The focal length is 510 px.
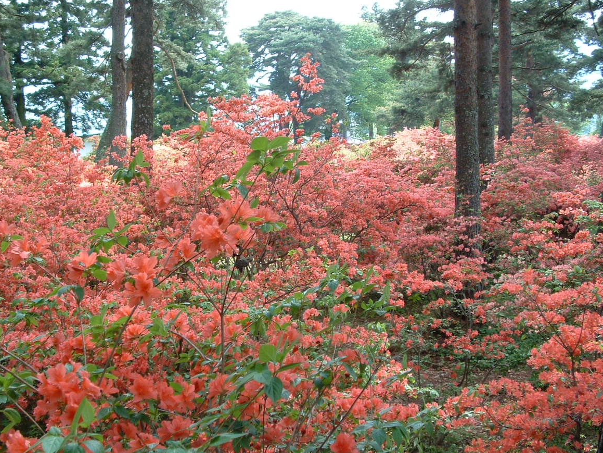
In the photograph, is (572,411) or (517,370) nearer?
(572,411)

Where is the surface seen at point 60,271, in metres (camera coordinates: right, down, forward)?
(-1.80, 0.34, 3.78)

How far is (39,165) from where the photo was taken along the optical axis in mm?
7925

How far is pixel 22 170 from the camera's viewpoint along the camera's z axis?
7.24m

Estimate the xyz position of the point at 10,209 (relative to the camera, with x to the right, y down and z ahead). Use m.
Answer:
(-2.62, -0.15, 4.55)

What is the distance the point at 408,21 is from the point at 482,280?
287 inches

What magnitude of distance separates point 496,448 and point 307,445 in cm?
142

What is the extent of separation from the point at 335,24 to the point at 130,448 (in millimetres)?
35359

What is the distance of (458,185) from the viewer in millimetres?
6035

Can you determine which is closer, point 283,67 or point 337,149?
point 337,149

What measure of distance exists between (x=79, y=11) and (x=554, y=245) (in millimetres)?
19130

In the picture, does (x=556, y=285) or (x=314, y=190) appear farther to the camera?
(x=314, y=190)

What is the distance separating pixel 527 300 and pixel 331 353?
189 cm

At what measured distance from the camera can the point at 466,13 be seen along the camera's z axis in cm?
596

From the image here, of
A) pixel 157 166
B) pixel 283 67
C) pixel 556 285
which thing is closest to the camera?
pixel 556 285

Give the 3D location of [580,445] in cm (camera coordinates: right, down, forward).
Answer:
(122, 96, 225)

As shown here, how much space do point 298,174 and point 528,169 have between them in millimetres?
7028

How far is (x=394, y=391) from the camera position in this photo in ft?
8.23

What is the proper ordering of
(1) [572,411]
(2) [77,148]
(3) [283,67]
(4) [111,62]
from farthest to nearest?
(3) [283,67]
(4) [111,62]
(2) [77,148]
(1) [572,411]

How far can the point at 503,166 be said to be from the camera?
8760mm

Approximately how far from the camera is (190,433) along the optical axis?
1.32 m

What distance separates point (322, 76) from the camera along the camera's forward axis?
30728mm

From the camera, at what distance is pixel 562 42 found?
70.6 ft
